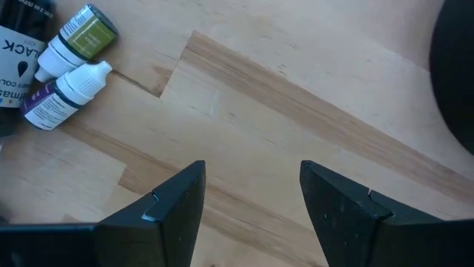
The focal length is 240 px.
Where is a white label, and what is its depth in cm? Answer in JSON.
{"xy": [22, 48], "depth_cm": 11.5}
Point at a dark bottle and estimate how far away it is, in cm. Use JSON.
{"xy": [25, 15], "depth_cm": 11.3}
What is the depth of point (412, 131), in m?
0.144
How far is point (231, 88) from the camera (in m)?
0.140
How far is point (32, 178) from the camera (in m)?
0.141
